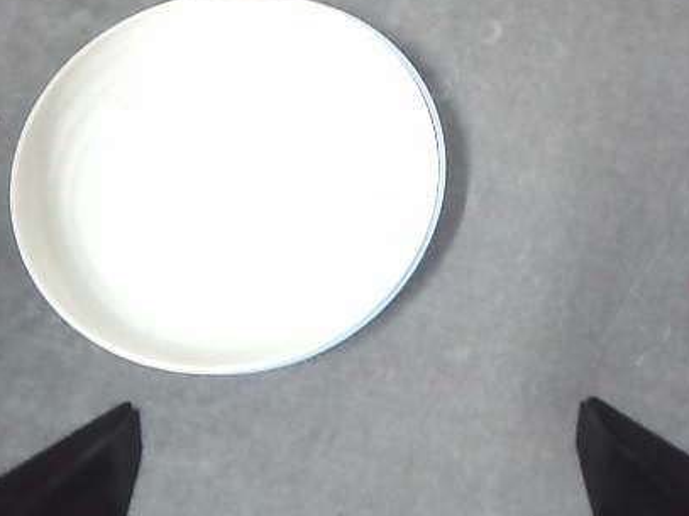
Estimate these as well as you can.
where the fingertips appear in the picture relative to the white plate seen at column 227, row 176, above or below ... below
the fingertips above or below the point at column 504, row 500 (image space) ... above
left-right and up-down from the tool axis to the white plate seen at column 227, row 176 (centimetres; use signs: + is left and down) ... +6.8, +3.8
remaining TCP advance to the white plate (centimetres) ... 27.4
